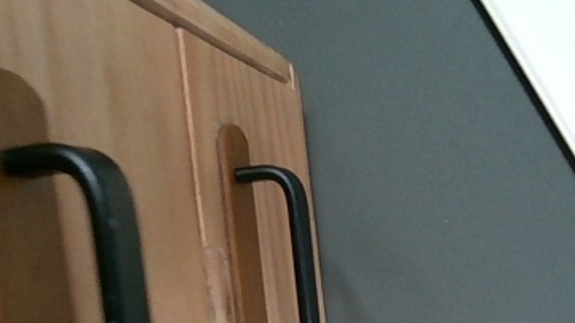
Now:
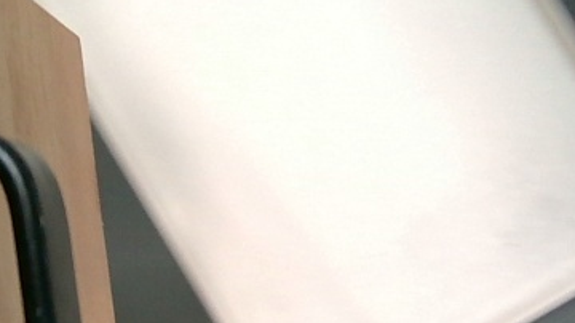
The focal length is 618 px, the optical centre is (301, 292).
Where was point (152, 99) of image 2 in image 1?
[568, 6]
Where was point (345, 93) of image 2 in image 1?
out of view
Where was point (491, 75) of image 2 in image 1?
out of view
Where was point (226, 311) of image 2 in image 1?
out of view
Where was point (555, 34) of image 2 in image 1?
out of view
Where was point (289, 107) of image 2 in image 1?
out of view
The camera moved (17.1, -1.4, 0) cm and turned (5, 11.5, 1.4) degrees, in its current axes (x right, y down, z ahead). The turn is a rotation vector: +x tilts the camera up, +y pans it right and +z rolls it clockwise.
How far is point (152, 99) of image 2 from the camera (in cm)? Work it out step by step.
Match in image 1: (568, 6)
Lens distortion: small
Corrected for the turn = (568, 6) rotated by (-5, -11.5, -1.4) degrees = (419, 80)
Disparity in x = 419 - 152 = 267 px
Pixels from centre = 419 - 301 = 118 px
Depth = (focal length * move right - pixels from centre * move ahead) / disparity = (618 * 17.1 - 118 * 0) / 267 = (10567.8 - 0) / 267 = 10567.8 / 267 = 39.6 cm
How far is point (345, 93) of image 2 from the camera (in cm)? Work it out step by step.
Match in image 1: out of view, so can't triangulate
Depth by eye ≈ 37.6 cm
